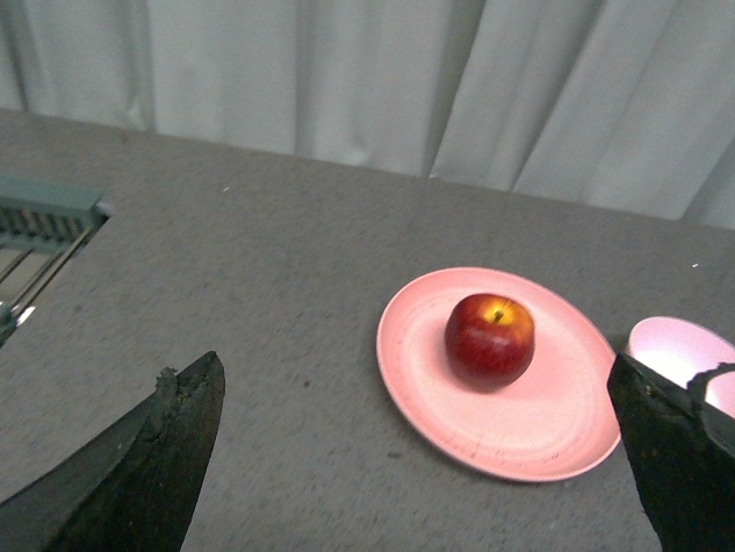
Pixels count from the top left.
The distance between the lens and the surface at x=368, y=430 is 37 cm.
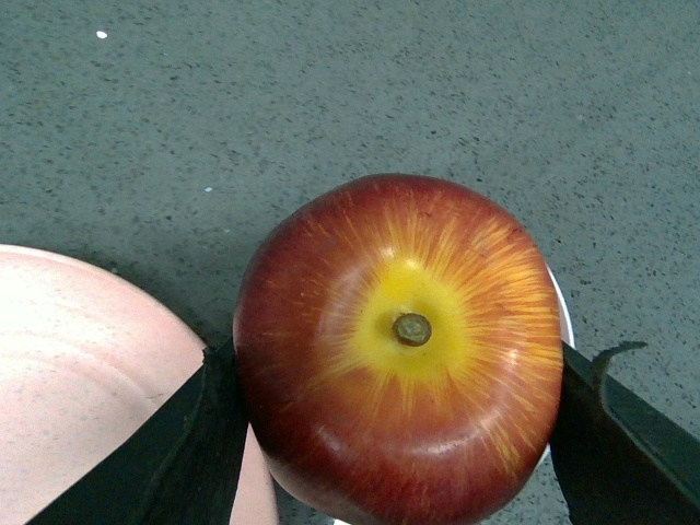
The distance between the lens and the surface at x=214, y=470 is 8 cm.
